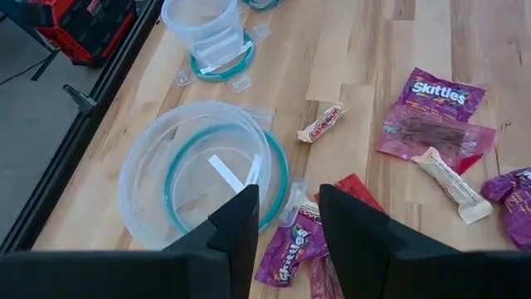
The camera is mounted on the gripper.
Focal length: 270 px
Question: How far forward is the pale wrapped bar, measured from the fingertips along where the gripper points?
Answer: 160 millimeters.

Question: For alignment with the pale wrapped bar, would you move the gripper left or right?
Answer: Right.

